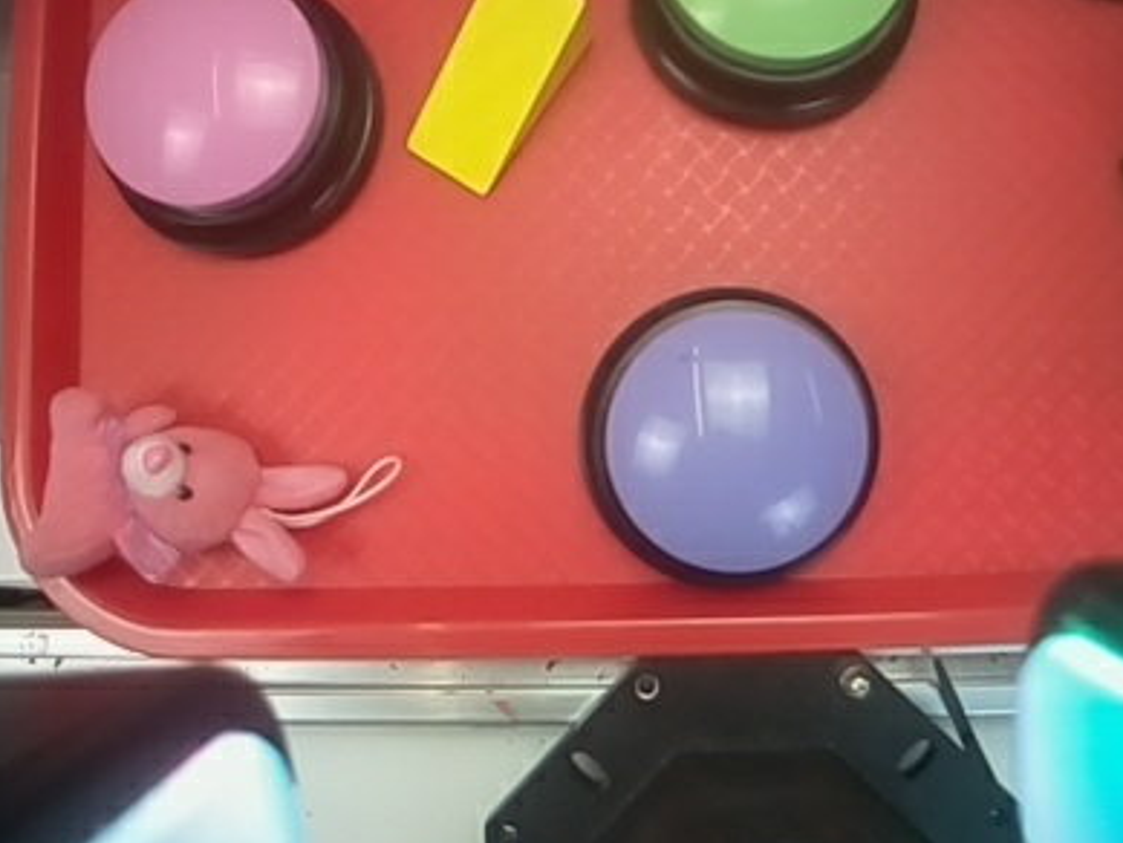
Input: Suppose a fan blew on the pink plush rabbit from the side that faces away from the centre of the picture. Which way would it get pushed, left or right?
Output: right
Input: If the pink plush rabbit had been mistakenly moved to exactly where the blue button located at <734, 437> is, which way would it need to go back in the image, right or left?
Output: left
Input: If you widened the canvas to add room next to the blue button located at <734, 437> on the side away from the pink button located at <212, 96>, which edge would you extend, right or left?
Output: right
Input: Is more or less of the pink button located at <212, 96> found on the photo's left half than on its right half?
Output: more
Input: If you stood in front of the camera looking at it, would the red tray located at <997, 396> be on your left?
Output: yes
